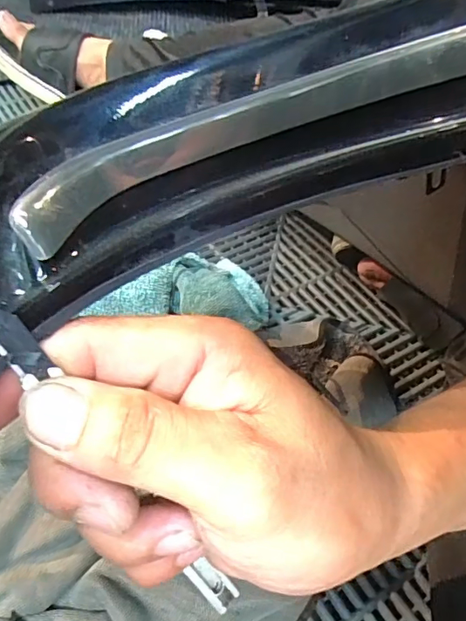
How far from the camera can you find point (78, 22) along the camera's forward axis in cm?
98.6

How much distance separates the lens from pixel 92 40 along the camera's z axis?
0.677m

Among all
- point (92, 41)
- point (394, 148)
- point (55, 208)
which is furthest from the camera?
point (92, 41)

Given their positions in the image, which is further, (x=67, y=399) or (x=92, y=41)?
(x=92, y=41)

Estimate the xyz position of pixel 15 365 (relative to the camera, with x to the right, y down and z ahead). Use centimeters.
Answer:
(-5.7, 1.5, 12.3)

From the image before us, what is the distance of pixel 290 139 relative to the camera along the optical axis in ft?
0.599

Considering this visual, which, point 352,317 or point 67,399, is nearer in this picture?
point 67,399

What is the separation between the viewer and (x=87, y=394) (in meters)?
0.126

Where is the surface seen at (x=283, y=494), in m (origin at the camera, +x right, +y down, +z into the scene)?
(0.012, 0.045, 0.116)

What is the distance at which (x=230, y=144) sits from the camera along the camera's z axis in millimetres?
175

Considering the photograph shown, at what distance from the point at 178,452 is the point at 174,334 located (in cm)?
3.5

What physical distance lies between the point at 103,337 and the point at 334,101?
12.3cm

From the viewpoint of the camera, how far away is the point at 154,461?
11.6 cm

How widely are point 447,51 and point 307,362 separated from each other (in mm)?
290

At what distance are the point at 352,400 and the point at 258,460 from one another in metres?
0.283

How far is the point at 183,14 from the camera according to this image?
99.9 centimetres

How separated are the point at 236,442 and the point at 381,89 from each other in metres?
0.147

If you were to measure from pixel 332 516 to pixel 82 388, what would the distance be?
0.240 feet

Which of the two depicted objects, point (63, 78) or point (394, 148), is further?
point (63, 78)

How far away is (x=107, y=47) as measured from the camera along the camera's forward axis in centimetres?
66.4

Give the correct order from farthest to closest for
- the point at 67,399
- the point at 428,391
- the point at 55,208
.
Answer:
the point at 428,391 → the point at 55,208 → the point at 67,399

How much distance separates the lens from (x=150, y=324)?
14.0cm

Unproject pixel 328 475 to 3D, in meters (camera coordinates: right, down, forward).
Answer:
(0.025, 0.044, 0.128)
